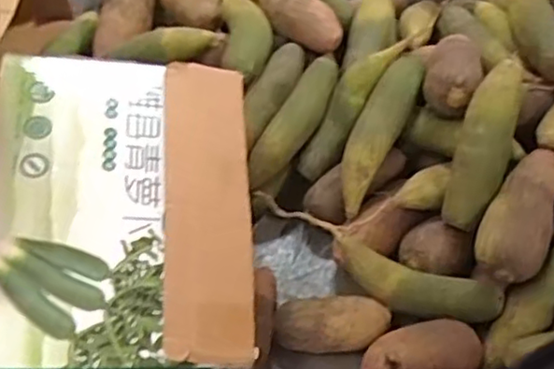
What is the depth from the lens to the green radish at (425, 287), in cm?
75.7
